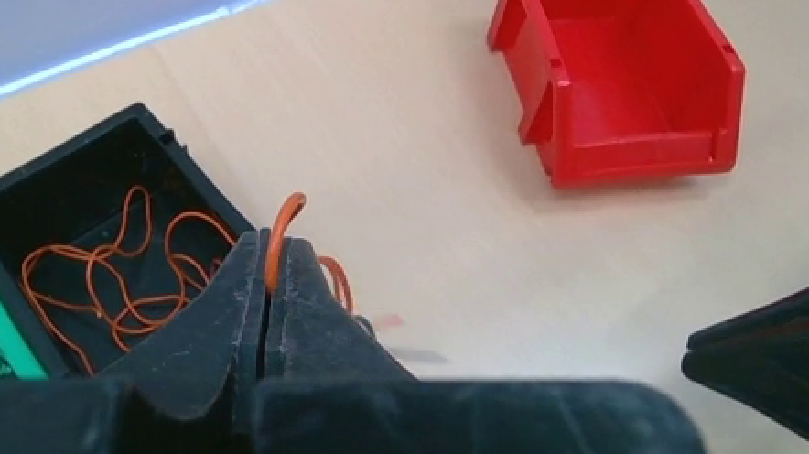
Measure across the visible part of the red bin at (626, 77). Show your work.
Actual size ≈ 14.5 cm
Edge pixels: (507, 63), (735, 51)
Size in pixels = √((735 − 507)² + (63 − 51)²) = 228 px
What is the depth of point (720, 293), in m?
0.435
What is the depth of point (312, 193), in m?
0.473
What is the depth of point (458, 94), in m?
0.525
